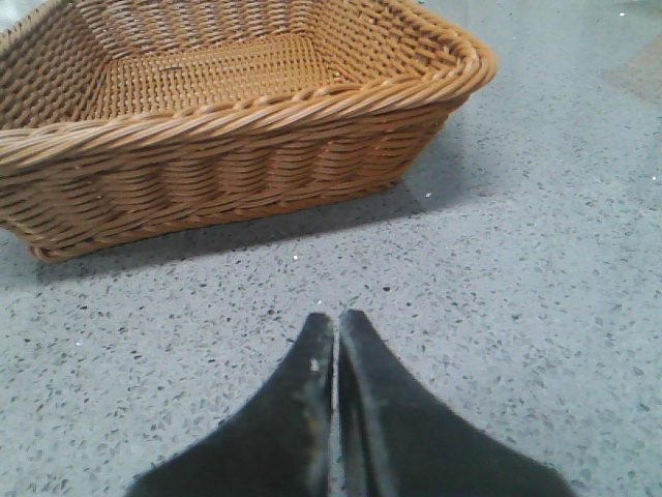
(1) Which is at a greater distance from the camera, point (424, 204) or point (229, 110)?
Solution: point (424, 204)
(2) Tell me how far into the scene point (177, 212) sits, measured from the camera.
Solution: approximately 8.8 inches
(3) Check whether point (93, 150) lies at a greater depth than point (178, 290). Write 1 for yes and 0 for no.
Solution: 0
